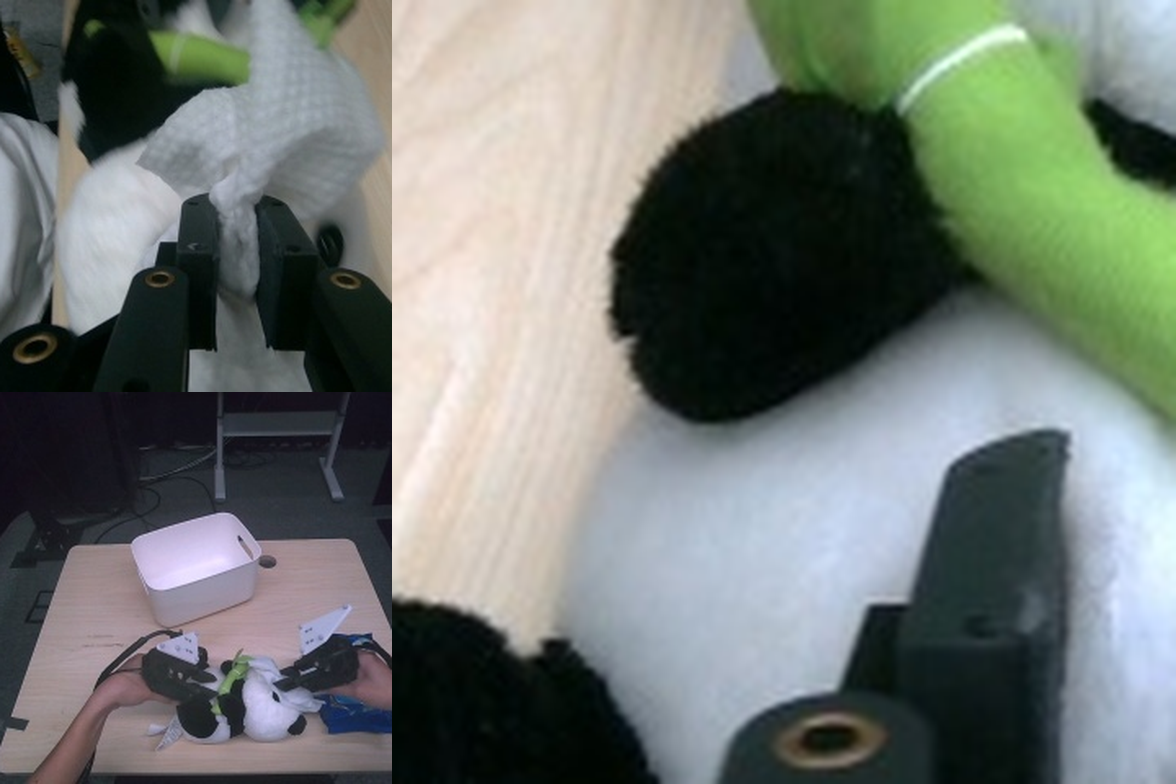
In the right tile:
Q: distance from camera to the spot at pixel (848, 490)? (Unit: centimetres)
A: 14.2 centimetres
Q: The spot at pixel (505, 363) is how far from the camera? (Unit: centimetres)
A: 23.7 centimetres
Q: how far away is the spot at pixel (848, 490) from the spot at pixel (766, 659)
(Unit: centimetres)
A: 2.1 centimetres
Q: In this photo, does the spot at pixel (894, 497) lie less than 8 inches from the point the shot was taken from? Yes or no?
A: Yes
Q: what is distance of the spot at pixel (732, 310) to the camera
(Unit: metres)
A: 0.160 metres
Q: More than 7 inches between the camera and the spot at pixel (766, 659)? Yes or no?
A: No
